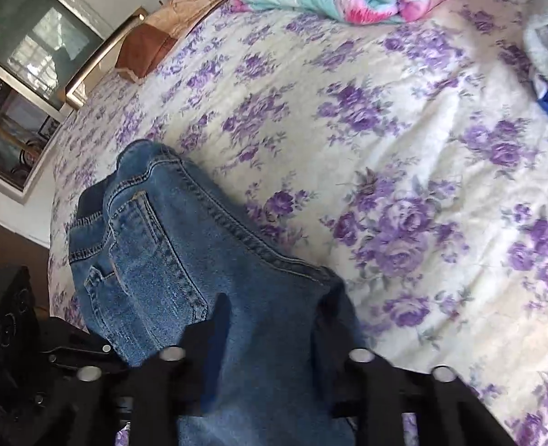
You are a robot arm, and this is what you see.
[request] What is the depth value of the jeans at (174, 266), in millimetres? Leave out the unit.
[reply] 157
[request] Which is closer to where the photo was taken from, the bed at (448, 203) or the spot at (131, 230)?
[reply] bed at (448, 203)
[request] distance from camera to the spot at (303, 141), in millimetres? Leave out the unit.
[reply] 185
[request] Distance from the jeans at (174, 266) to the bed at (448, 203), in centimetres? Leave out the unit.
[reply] 16.0
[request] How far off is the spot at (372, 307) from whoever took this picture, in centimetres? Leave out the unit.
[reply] 13.3
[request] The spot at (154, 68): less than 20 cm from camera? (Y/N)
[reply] N
